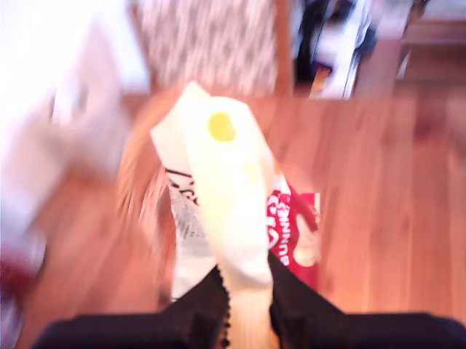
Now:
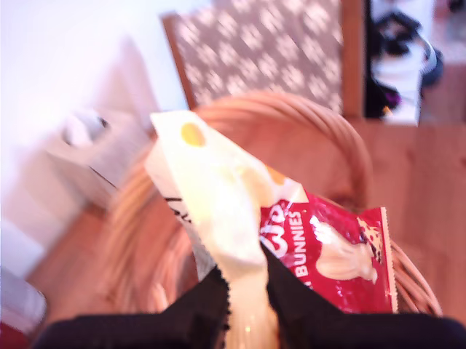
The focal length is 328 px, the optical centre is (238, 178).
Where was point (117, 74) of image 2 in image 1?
[87, 56]
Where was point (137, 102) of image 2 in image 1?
[105, 80]
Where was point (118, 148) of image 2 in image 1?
[99, 120]
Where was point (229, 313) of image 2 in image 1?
on the gripper
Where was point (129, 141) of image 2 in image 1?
[107, 114]
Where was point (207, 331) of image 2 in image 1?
on the gripper
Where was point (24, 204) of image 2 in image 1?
[21, 168]
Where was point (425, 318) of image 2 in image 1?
on the gripper
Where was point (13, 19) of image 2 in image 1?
out of view
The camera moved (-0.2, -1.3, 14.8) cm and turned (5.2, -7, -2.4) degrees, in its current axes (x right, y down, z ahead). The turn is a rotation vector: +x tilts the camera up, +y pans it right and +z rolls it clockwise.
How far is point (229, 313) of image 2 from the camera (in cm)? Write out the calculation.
Same point in image 1: it moves with the camera, so can't triangulate
Depth by eye ≈ 8.6 cm
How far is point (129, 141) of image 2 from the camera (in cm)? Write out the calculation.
Same point in image 1: (107, 114)
Lens distortion: small
Without the rotation = (107, 114) rotated by (-5.2, 7, 2.4) degrees = (155, 142)
Shift in x = 155 - 129 = 26 px
Pixels from centre = 155 - 238 = -83 px
Depth = (focal length · move right - pixels from centre · move ahead) / shift = (328 · (-0.2) - (-83) · 14.8) / 26 = (-65.6 - (-1228.4)) / 26 = 1162.8 / 26 = 44.7 cm
